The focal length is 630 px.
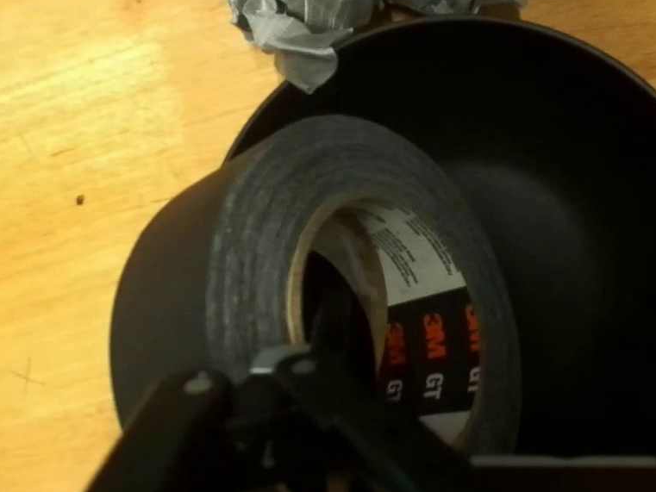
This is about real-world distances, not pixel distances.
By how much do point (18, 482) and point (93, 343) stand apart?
7.2 cm

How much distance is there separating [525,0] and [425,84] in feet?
0.156

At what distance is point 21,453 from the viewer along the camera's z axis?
299 mm

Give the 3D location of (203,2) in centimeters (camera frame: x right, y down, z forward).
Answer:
(-5.5, -10.9, 28.6)

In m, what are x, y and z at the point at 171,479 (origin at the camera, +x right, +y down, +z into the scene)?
(-0.022, 0.033, 0.091)

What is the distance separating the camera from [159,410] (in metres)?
0.108

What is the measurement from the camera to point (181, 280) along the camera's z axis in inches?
6.26

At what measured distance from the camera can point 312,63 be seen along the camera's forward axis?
0.200 meters

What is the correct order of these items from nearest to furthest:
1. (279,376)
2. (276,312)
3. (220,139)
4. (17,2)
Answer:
1. (279,376)
2. (276,312)
3. (220,139)
4. (17,2)

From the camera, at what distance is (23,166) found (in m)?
0.302

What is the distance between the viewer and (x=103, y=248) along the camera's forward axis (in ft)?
0.962

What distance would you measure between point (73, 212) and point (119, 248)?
2.8cm

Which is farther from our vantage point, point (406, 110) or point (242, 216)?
point (406, 110)

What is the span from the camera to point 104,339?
29.2cm

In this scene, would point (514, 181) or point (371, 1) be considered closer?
point (371, 1)

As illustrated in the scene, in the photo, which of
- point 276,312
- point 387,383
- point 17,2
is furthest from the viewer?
point 17,2

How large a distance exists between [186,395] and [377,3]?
0.555 ft

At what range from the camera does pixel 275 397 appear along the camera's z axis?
0.389 ft

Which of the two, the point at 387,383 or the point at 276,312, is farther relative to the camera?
the point at 387,383

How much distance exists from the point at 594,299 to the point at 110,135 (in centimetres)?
22.1

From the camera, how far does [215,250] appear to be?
15.3cm

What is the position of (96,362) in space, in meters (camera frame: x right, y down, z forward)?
(-0.103, 0.052, 0.293)

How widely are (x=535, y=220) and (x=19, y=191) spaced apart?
0.760ft
